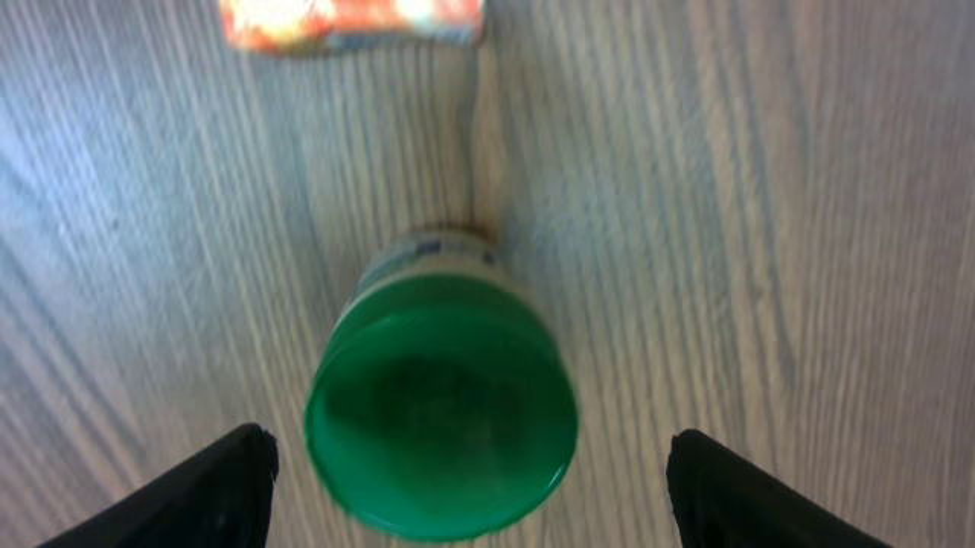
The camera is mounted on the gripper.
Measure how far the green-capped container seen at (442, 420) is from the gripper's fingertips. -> Close to 2.1 centimeters.
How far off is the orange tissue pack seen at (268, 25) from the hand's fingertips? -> Close to 13.1 centimeters.
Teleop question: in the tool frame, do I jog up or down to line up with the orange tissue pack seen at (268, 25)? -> It's up in the gripper's frame.
